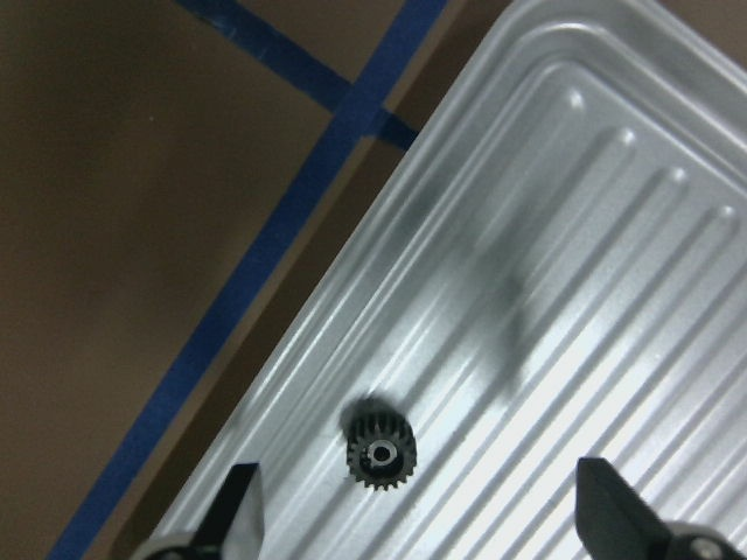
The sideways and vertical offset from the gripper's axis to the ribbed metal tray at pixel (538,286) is 3.7 centimeters right and 5.7 centimeters up.
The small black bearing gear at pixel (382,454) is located 1.3 centimeters from the end effector's fingertips.
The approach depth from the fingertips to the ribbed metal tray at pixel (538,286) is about 0.8 centimeters.
